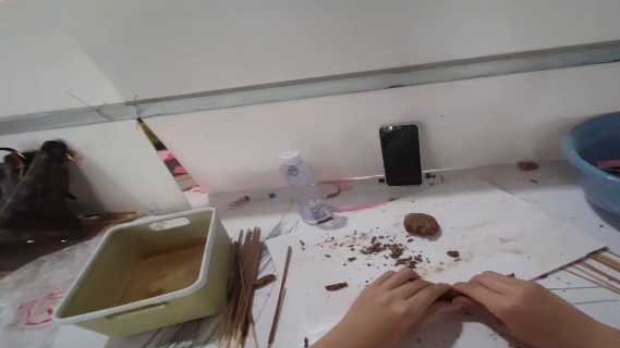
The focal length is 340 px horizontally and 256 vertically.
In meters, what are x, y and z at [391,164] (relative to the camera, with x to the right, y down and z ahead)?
(0.174, -0.026, 0.707)

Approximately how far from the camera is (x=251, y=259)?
58.7 centimetres

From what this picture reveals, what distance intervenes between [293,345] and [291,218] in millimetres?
357

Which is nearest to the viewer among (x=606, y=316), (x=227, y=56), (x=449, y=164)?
(x=606, y=316)

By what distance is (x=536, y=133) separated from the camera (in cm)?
66.7

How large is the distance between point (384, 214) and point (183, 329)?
41.0cm

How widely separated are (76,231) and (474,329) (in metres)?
0.901

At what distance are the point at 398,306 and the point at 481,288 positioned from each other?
0.100 metres

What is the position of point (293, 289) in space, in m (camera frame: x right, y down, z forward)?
(-0.026, 0.230, 0.487)

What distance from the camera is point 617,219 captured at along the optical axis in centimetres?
46.8

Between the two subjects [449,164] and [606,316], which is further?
[449,164]

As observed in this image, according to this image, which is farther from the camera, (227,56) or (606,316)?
(227,56)

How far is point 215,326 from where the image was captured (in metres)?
0.458

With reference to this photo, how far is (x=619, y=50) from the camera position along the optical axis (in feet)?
1.662

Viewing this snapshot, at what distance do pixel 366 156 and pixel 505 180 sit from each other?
0.977 ft

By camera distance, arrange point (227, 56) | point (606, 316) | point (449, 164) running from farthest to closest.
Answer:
point (449, 164)
point (227, 56)
point (606, 316)

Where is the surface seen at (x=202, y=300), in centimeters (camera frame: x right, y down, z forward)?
(-16.5, 25.9, 51.3)

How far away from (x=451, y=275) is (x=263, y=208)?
47.6cm

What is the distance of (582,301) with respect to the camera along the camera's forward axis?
341 mm

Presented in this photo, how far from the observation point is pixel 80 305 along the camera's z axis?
0.549 meters

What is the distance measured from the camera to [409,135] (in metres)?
0.651

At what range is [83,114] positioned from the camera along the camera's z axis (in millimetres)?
757
